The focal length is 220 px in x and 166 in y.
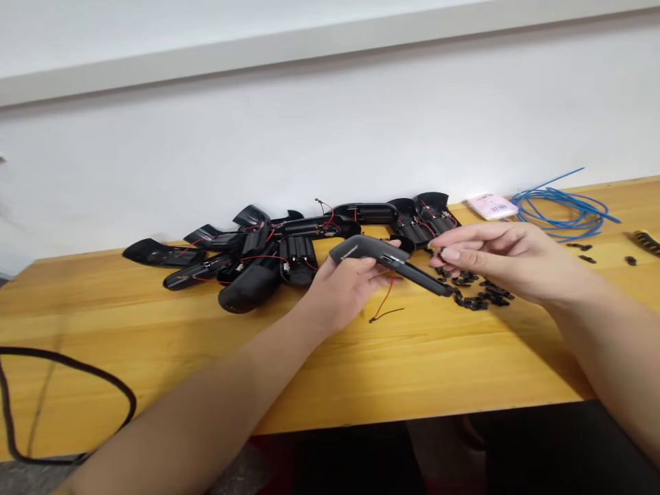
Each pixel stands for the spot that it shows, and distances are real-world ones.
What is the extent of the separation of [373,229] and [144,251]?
1.433ft

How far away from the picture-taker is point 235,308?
1.009ft

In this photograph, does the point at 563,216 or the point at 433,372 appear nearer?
the point at 433,372

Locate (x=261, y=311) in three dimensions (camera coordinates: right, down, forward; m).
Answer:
(-0.100, 0.127, 0.339)

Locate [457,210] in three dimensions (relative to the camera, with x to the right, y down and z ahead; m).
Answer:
(0.257, -0.100, 0.418)

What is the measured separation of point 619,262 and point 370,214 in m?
0.377

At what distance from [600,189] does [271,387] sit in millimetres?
699

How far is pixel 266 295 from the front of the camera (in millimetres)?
331

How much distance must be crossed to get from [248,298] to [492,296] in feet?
1.083

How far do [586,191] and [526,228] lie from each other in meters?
0.419

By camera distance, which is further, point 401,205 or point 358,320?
point 401,205

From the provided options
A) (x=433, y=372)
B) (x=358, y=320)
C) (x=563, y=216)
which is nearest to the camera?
(x=433, y=372)

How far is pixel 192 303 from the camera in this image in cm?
36.1

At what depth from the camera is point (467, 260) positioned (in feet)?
0.585

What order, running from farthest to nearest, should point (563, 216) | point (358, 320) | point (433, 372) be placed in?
point (563, 216) > point (358, 320) > point (433, 372)

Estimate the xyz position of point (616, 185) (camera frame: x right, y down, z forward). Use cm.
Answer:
(57.2, -16.5, 38.5)

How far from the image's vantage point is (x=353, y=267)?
201 millimetres

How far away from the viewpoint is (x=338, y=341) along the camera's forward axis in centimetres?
27.7

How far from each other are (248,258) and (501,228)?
13.17 inches

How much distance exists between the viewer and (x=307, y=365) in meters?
0.261

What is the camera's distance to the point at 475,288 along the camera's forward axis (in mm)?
289

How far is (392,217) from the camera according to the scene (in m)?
0.374

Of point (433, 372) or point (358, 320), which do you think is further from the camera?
point (358, 320)
